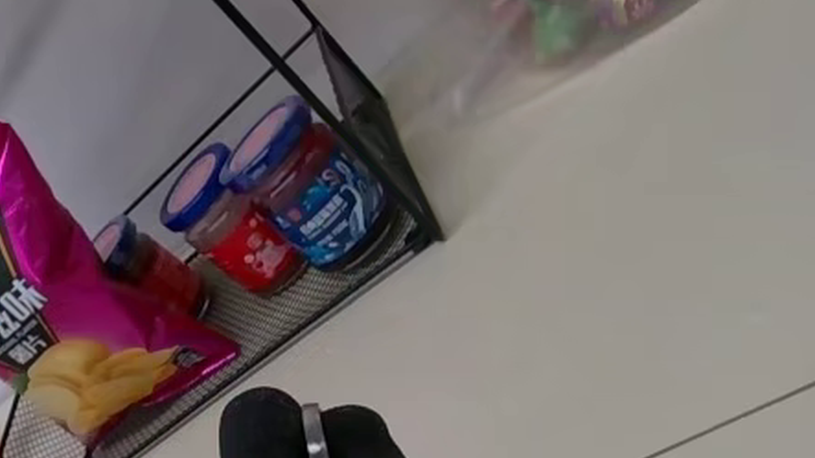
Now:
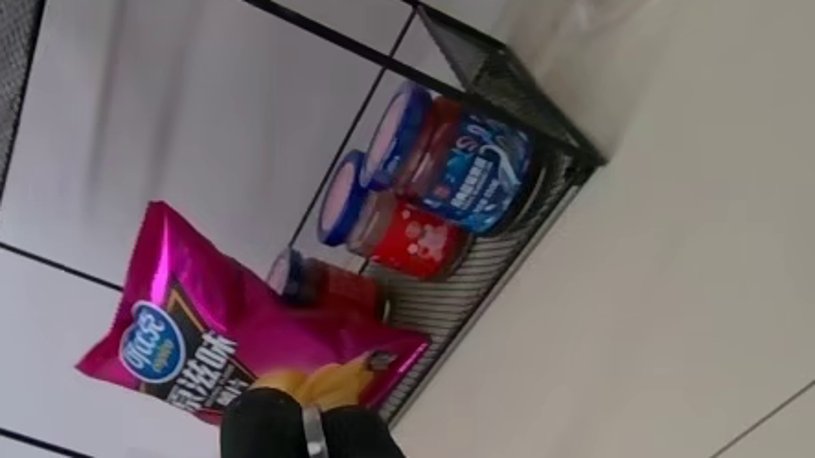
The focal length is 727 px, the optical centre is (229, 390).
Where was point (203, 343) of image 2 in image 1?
[11, 288]
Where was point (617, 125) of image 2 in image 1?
[460, 211]
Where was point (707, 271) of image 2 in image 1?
[506, 368]
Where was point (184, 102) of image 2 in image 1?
[57, 26]
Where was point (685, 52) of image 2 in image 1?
[533, 166]
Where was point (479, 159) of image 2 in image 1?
[337, 196]
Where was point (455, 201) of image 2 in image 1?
[304, 228]
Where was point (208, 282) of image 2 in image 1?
[34, 226]
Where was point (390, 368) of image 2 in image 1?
[194, 368]
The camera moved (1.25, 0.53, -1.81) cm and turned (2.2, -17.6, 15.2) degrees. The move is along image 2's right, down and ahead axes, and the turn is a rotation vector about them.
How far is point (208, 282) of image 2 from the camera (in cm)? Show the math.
In image 1: (34, 226)
Lens distortion: small
Corrected for the turn = (34, 226) rotated by (-2.2, 17.6, -15.2) degrees = (229, 286)
Disparity in x = 229 − 208 = 21 px
Pixels from centre = 229 − 229 = 0 px
Depth = (focal length × move right − pixels from centre × move ahead) / disparity = (727 × 1.25 − 0 × (-1.81)) / 21 = (908.75 − 0) / 21 = 908.75 / 21 = 43.3 cm
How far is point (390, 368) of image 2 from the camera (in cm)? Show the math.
In image 1: (194, 368)
Lens distortion: small
Corrected for the turn = (194, 368) rotated by (-2.2, 17.6, -15.2) degrees = (418, 376)
Disparity in x = 418 − 390 = 28 px
Pixels from centre = 418 − 229 = 189 px
Depth = (focal length × move right − pixels from centre × move ahead) / disparity = (727 × 1.25 − 189 × (-1.81)) / 28 = (908.75 − (-342.09)) / 28 = 1250.84 / 28 = 44.7 cm
